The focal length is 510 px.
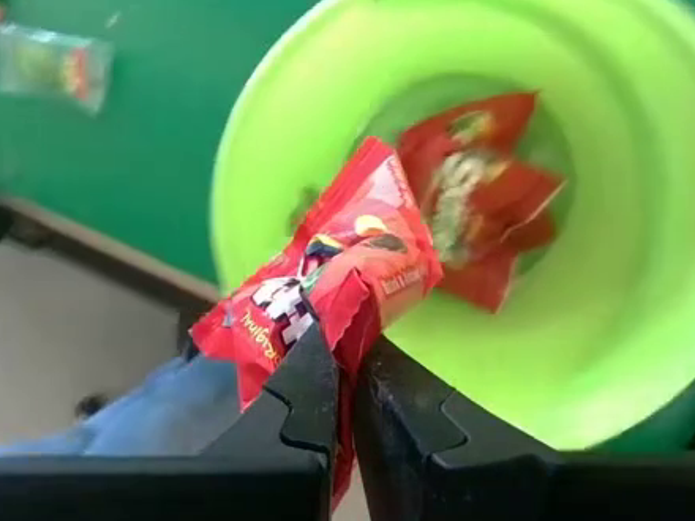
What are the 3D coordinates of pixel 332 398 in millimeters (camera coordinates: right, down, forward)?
(-2, 20, 73)

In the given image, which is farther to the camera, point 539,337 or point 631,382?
point 539,337

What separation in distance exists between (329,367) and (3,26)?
31.1cm

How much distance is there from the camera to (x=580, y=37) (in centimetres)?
15.9

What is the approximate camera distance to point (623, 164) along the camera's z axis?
194 mm

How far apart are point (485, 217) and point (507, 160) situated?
0.02 m

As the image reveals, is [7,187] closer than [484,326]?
No

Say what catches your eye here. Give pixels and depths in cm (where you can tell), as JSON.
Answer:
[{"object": "red candy packet", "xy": [332, 277]}, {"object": "green cup", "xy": [654, 223], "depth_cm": 17.8}]

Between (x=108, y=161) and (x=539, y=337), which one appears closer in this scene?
(x=539, y=337)

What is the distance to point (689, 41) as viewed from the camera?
4.99 inches

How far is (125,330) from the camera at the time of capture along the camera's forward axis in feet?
2.80

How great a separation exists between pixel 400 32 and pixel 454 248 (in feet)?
0.29

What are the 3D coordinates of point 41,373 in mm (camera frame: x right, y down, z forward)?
(-579, 214, 921)

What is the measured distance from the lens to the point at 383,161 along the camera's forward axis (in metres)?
0.12

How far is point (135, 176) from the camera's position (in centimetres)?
28.6

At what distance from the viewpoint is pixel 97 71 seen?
0.878 feet

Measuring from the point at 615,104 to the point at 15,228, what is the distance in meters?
0.33

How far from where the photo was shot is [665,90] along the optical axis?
0.492 feet
